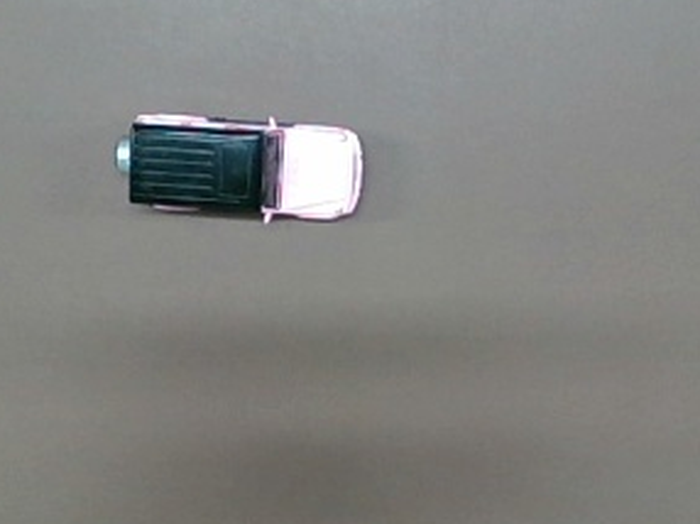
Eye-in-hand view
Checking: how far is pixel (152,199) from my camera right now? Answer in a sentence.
The z-distance from the camera to pixel (152,199) is 50.7 cm.
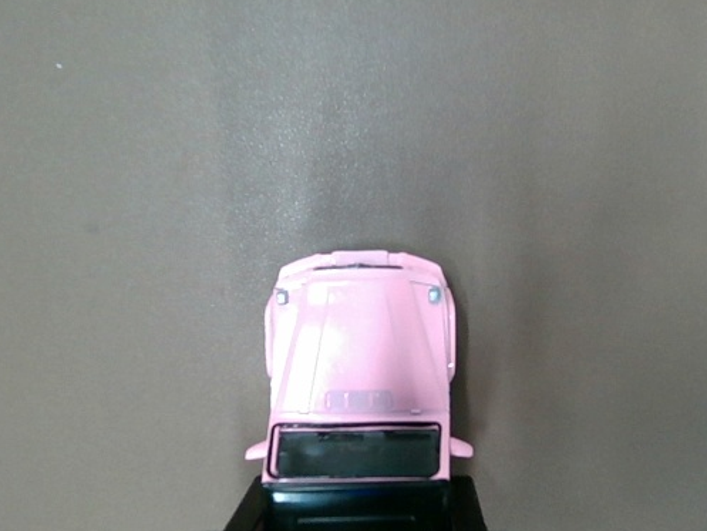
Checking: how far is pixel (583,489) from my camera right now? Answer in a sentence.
The z-distance from the camera to pixel (583,489) is 16.1 cm.
